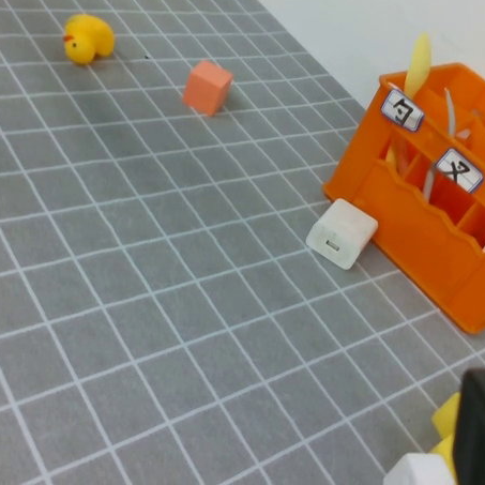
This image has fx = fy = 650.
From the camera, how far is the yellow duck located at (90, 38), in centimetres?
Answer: 64.3 centimetres
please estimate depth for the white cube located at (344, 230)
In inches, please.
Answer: 22.1 inches
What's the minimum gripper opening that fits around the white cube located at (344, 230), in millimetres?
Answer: 44 millimetres
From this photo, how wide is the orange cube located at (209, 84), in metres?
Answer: 0.041 metres
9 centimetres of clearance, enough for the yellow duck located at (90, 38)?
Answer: Yes
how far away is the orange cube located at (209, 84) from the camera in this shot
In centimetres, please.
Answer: 65.3 centimetres
